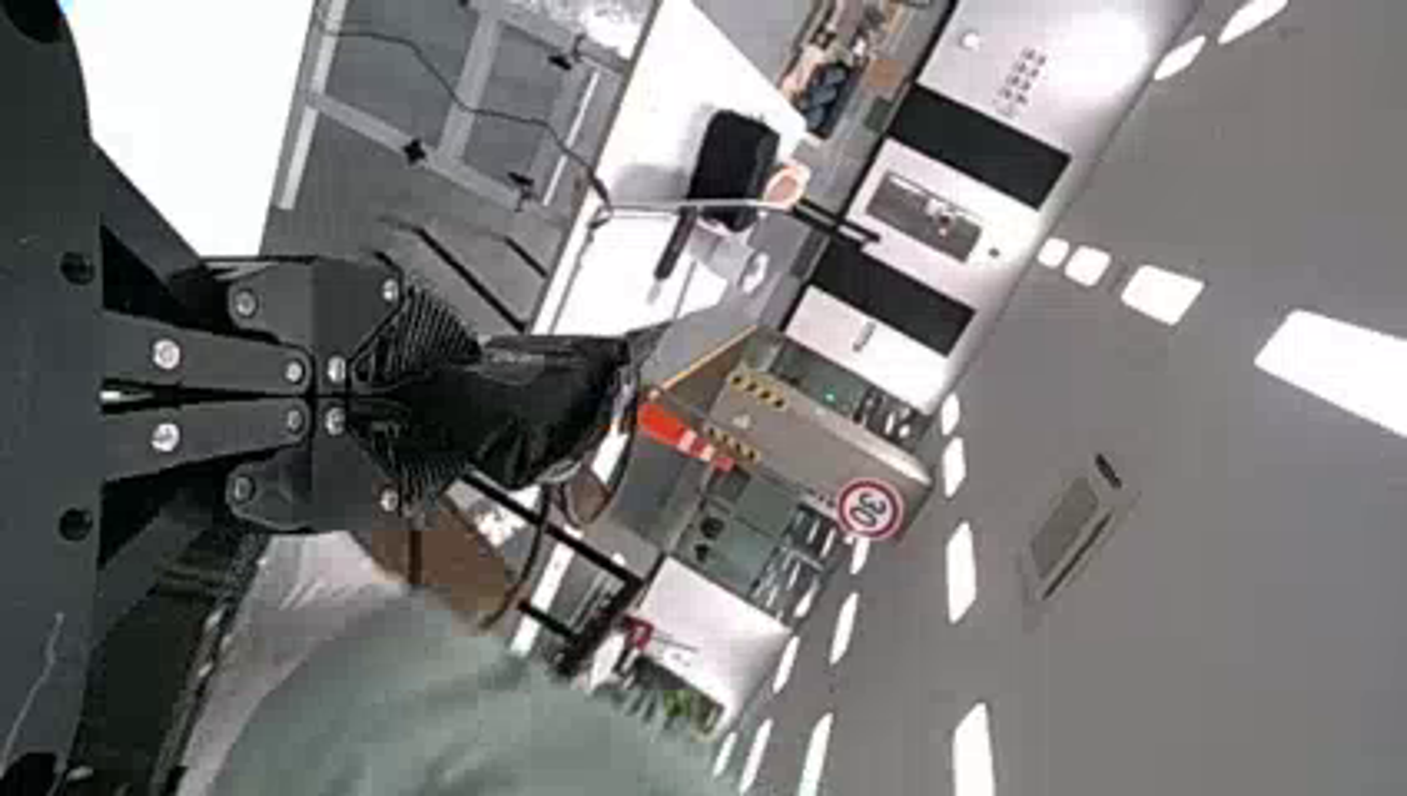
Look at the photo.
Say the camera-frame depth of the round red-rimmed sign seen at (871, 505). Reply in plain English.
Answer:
About 16.1 ft.
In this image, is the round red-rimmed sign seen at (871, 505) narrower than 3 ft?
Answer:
yep
